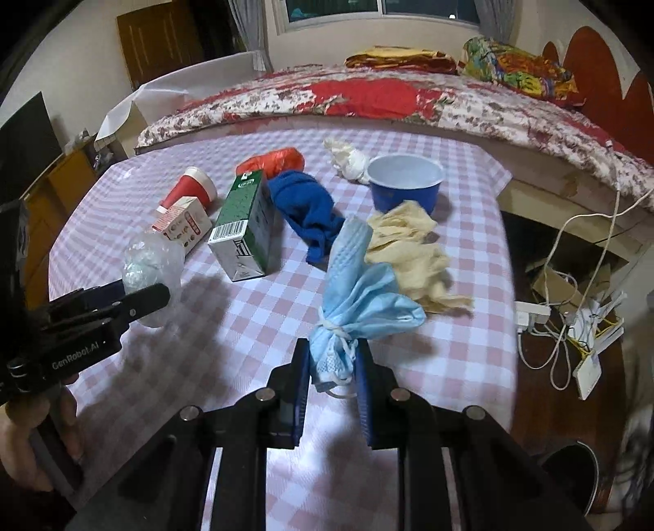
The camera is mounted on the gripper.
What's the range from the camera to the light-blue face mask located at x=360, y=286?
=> That's 0.11m.
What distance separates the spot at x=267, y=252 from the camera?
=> Roughly 0.25m from the viewpoint.
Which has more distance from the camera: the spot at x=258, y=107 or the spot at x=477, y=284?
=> The spot at x=258, y=107 is the farther one.
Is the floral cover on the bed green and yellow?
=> No, the floral cover on the bed is red and white.
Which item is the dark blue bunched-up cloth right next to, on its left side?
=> The dark blue cloth is right next to the green and white box.
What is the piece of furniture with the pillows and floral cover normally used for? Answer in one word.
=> Sleeping
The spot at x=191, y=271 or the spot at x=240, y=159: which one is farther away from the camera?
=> The spot at x=240, y=159, by depth.
